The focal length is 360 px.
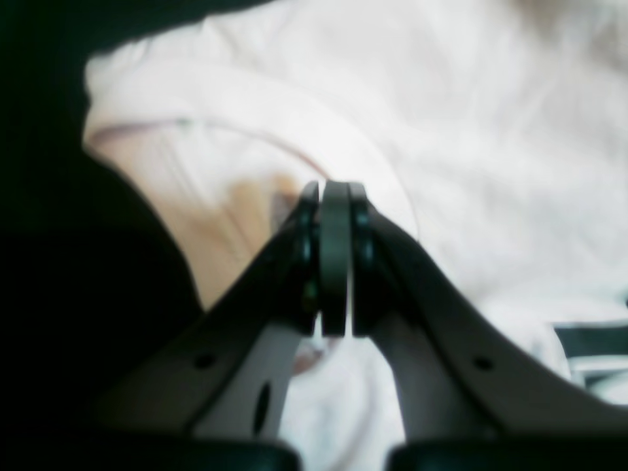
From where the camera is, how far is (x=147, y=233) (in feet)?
0.586

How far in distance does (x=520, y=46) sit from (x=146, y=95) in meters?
0.159

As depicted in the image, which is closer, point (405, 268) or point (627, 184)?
point (405, 268)

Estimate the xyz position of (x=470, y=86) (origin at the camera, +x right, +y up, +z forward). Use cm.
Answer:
(6.6, 6.3, 14.7)

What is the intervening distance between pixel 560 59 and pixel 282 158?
4.87 inches

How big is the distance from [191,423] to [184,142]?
0.140 metres

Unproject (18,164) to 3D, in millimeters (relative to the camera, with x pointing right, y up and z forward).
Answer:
(-138, 33, 179)

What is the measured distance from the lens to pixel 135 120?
0.540ft

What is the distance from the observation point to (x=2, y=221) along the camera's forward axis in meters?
0.188

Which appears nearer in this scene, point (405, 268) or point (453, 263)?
point (405, 268)

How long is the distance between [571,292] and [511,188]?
6.3cm

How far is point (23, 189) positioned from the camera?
7.16 inches

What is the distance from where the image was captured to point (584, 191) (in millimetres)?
152

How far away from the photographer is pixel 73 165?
175mm

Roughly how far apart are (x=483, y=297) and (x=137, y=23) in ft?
0.648

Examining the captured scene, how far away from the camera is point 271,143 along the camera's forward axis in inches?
6.32

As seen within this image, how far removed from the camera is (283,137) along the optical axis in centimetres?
15.9

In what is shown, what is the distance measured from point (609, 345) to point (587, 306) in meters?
0.025

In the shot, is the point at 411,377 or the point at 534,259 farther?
the point at 534,259

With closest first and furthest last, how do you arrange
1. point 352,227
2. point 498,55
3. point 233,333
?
point 233,333, point 352,227, point 498,55

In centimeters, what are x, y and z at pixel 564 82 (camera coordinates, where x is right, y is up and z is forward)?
(10.5, 6.4, 14.1)

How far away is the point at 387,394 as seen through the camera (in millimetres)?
182

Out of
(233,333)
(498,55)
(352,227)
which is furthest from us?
(498,55)
